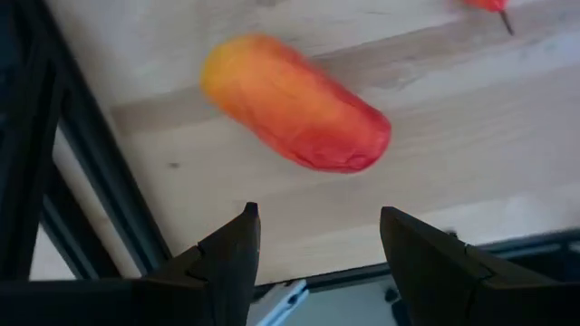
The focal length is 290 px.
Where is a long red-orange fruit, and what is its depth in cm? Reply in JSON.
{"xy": [294, 102], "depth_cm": 14.8}
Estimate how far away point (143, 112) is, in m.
0.196
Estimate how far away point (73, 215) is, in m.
0.220
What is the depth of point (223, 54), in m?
0.150
